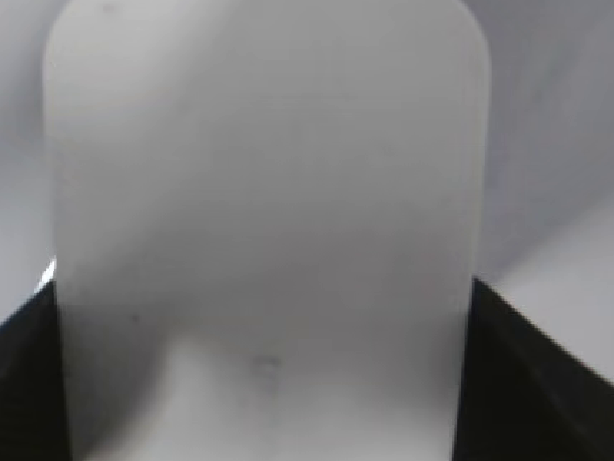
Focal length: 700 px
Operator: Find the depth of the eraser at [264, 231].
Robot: approximately 98mm
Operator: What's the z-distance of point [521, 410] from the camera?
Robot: approximately 89mm
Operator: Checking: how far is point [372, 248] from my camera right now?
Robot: approximately 101mm
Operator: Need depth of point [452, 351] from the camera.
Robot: approximately 108mm
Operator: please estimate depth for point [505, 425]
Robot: approximately 94mm
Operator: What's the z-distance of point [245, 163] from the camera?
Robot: approximately 95mm
